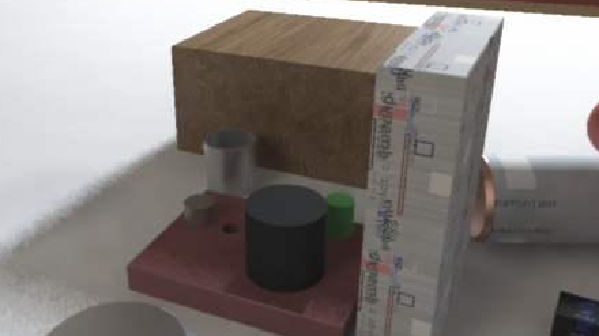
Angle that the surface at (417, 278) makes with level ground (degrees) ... 90
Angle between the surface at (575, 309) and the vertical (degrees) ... 90
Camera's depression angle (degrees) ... 27
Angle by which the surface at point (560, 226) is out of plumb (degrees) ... 7
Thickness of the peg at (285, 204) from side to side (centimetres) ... 5.2
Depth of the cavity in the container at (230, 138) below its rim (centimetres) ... 4.4
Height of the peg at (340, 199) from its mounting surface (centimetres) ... 2.6
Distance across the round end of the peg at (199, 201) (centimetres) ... 2.3
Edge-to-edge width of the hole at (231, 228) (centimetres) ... 1.3
